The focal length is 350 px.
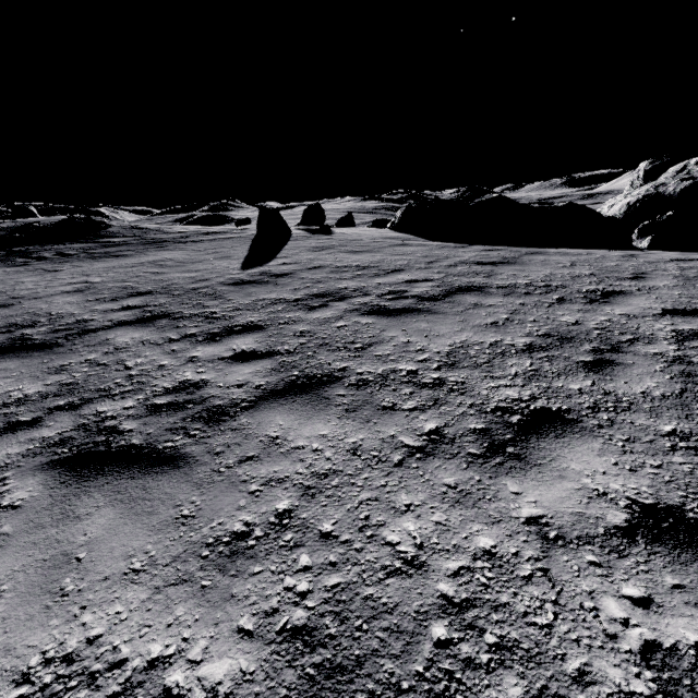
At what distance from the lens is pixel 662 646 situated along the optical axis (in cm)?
146

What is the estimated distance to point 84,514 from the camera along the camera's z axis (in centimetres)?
234

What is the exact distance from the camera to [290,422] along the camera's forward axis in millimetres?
3098

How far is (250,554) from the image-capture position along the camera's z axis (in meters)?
1.98

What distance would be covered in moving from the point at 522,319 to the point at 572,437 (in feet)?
8.63

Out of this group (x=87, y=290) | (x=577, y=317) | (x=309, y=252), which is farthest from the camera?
(x=309, y=252)

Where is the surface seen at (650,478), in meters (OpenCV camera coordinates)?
(1.94, 0.83, 2.25)

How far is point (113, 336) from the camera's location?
5523mm

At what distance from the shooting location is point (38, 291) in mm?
8938

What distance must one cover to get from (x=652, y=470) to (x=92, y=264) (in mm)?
15161

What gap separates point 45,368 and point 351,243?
9.66 m

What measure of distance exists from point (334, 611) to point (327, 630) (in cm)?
9

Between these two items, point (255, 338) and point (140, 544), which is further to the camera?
point (255, 338)

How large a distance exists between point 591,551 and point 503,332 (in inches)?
121

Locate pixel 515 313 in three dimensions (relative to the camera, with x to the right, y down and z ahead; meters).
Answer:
(2.44, -0.52, 5.12)

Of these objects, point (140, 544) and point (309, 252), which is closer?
point (140, 544)

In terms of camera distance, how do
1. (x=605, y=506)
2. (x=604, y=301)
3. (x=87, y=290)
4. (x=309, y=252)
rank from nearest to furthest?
(x=605, y=506)
(x=604, y=301)
(x=87, y=290)
(x=309, y=252)

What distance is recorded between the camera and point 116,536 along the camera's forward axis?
2.16 metres

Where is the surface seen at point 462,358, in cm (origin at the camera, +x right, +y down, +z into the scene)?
(130, 11, 397)

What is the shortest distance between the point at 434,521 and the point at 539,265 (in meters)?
7.47

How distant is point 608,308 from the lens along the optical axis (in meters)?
5.04

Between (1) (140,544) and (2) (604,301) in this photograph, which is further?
(2) (604,301)

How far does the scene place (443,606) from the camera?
5.44 ft
